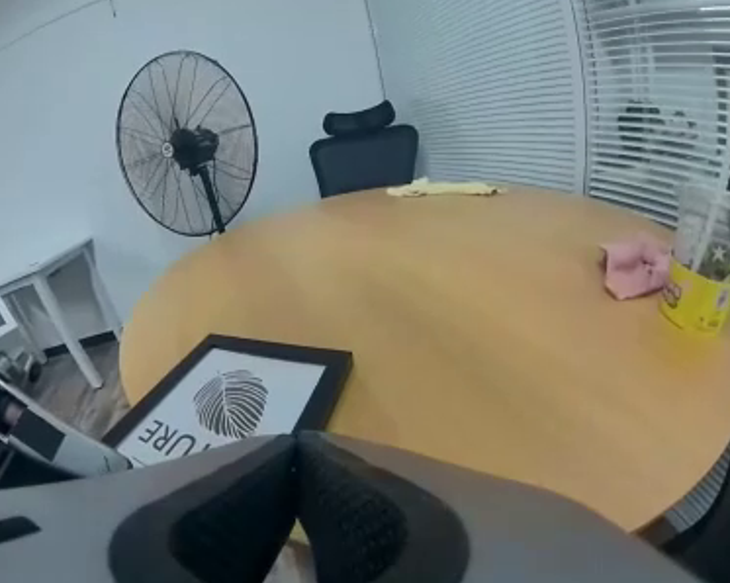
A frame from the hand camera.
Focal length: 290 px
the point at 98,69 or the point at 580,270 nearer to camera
the point at 580,270
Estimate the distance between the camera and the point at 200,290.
~40.6 centimetres
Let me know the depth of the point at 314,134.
~154.6 centimetres
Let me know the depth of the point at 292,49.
~133.2 centimetres
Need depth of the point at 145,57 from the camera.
~108.4 centimetres
